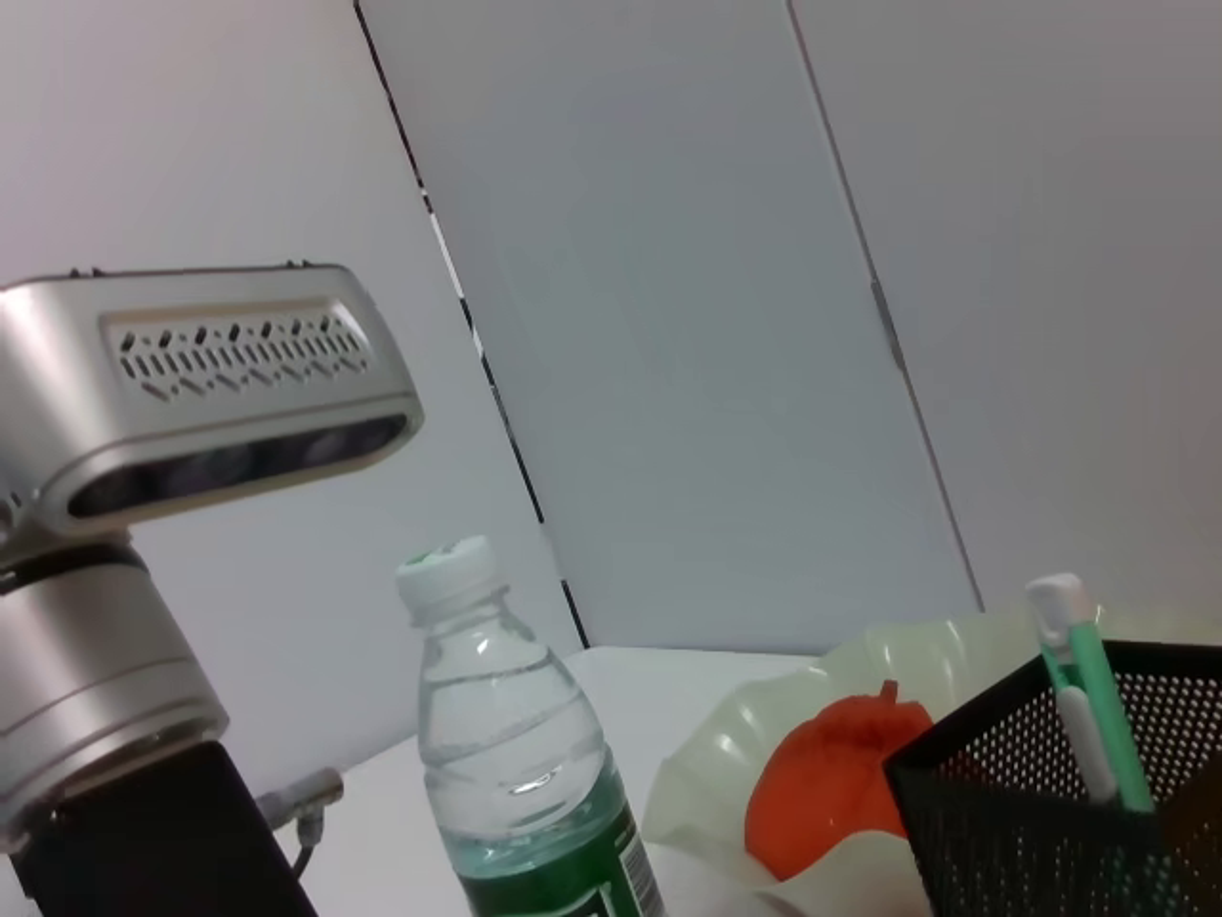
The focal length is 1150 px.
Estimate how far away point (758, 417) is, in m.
0.687
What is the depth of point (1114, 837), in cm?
22.1
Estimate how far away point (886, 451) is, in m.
0.618
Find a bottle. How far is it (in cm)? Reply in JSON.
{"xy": [526, 767], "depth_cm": 34.8}
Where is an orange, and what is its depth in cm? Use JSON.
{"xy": [831, 784], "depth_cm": 39.4}
